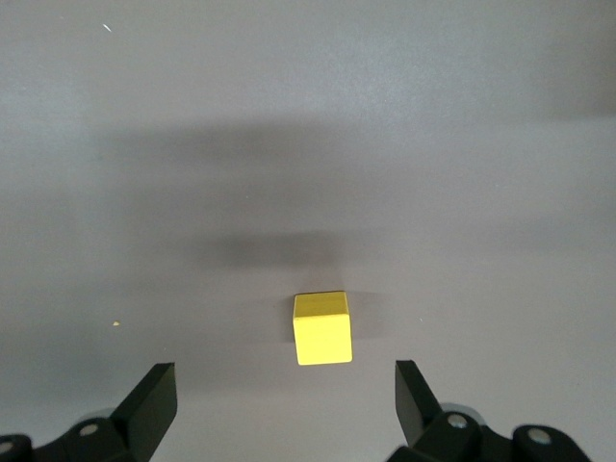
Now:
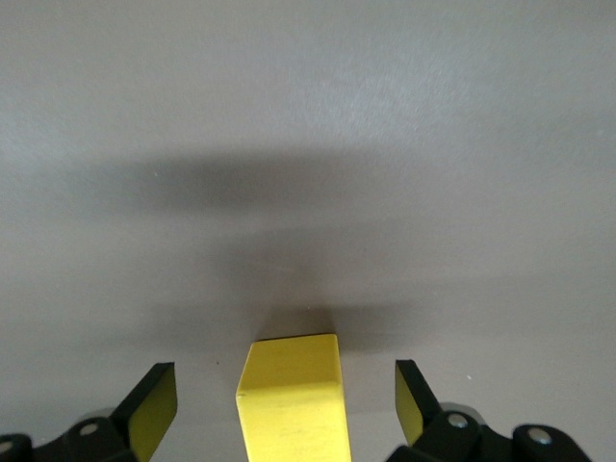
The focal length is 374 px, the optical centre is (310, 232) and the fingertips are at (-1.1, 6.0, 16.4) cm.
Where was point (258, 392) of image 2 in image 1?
[305, 318]
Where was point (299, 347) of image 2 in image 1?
[325, 298]
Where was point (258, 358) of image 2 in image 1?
[301, 303]
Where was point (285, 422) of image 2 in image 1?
[319, 333]
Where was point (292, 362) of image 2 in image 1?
[321, 305]
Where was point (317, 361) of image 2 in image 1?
[336, 304]
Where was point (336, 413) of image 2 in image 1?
[346, 329]
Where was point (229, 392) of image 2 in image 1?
[284, 324]
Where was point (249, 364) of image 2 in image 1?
[297, 306]
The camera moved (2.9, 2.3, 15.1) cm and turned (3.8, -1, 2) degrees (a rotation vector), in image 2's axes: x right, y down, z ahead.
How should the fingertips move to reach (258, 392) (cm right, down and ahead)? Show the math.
Match in image 1: (305, 318)
Lens distortion: small
Without the rotation = (305, 318) rotated by (-3.8, 1, -2) degrees = (315, 345)
Parallax in x = 315 - 258 = 57 px
Pixels from centre = 315 - 310 = 5 px
Depth = (focal length * move right - pixels from centre * move ahead) / parallax = (374 * 2.9 - 5 * 15.1) / 57 = (1084.6 - 75.5) / 57 = 1009.1 / 57 = 17.7 cm
Right of the camera = (x - centre x) * depth / focal length = (258 - 310) * 17.7 / 374 = -2.5 cm
Down from the camera = (y - centre y) * depth / focal length = (392 - 232) * 17.7 / 374 = 7.6 cm
Offset = (right, down, depth) - fingertips = (-2.5, 7.6, 17.7) - (-1.1, 6.0, 16.4) = (-1.4, 1.6, 1.3) cm
If I closed now, would that point be between the fingertips? maybe
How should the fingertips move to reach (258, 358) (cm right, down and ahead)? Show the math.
Match in image 1: (301, 303)
Lens distortion: small
Without the rotation = (301, 303) rotated by (-3.8, 1, -2) degrees = (310, 329)
Parallax in x = 310 - 258 = 52 px
Pixels from centre = 310 - 310 = 0 px
Depth = (focal length * move right - pixels from centre * move ahead) / parallax = (374 * 2.9 - 0 * 15.1) / 52 = (1084.6 - 0) / 52 = 1084.6 / 52 = 20.9 cm
Right of the camera = (x - centre x) * depth / focal length = (258 - 310) * 20.9 / 374 = -2.9 cm
Down from the camera = (y - centre y) * depth / focal length = (358 - 232) * 20.9 / 374 = 7.0 cm
Offset = (right, down, depth) - fingertips = (-2.9, 7.0, 20.9) - (-1.1, 6.0, 16.4) = (-1.8, 1.0, 4.5) cm
If I closed now, would that point be between the fingertips? no
